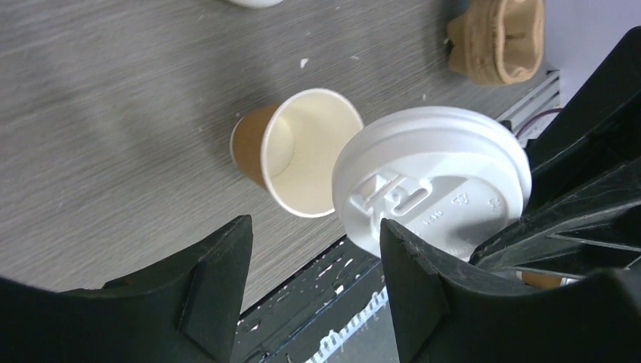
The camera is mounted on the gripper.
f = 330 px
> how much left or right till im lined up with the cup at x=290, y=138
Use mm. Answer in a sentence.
It's 26 millimeters to the left.
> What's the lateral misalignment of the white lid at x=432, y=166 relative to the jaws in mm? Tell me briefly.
45 millimeters to the right, approximately.
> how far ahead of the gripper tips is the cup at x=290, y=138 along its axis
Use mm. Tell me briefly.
About 149 millimeters, forward only.
